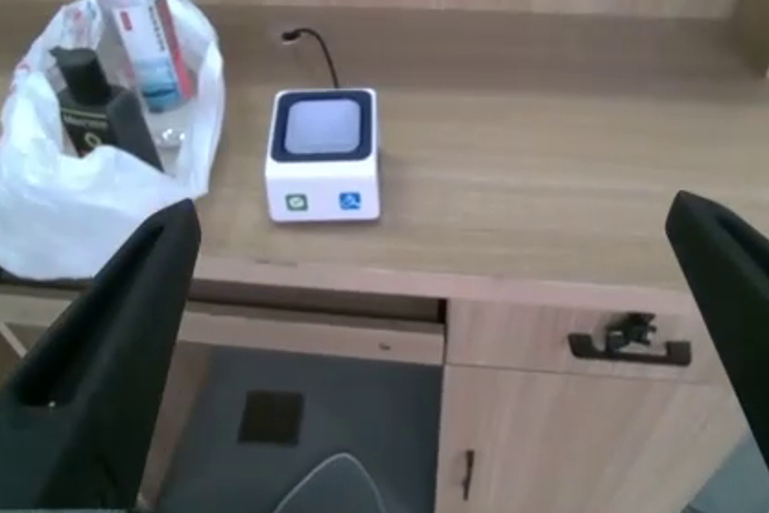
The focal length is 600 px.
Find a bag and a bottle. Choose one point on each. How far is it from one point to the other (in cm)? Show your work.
Bag: at (56, 205), depth ≈ 43.0 cm
Bottle: at (100, 104), depth ≈ 46.4 cm
Offset across the image ≈ 8.3 cm
Depth offset = 46.4 − 43.0 = 3.4 cm
Straight-line distance = √(offset across the image² + depth offset²) = √(8.3² + 3.4²) = 9.0 cm
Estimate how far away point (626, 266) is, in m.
0.489
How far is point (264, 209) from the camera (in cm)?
53.8
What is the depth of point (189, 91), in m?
0.583
